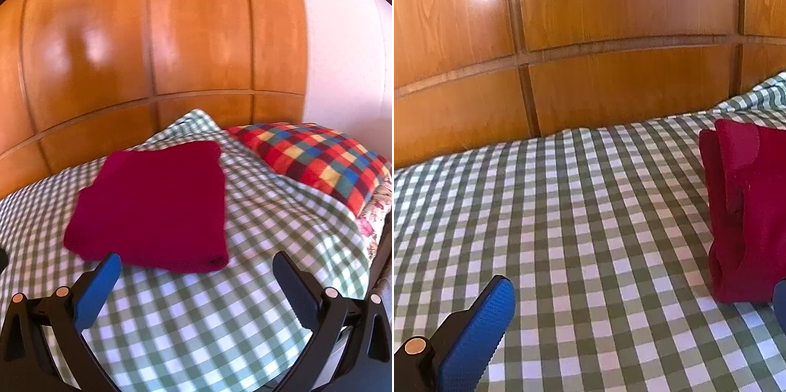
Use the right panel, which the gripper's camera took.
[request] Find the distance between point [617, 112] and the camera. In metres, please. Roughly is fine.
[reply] 0.55 metres from the camera.
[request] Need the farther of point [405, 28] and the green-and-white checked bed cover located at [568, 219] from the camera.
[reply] Farther: point [405, 28]
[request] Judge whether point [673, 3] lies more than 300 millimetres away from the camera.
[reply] Yes.
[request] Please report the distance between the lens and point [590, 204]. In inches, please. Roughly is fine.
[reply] Depth: 15 inches.
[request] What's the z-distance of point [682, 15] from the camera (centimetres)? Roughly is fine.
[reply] I'd estimate 46 centimetres.
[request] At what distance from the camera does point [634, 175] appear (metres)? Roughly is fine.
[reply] Its depth is about 0.40 metres.
